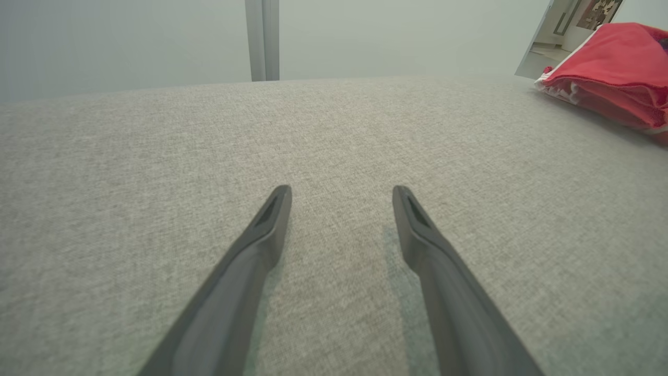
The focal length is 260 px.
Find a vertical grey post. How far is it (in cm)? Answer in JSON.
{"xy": [258, 38], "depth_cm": 52.8}
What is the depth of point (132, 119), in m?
0.168
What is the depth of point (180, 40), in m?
0.464
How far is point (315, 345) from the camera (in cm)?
7.7
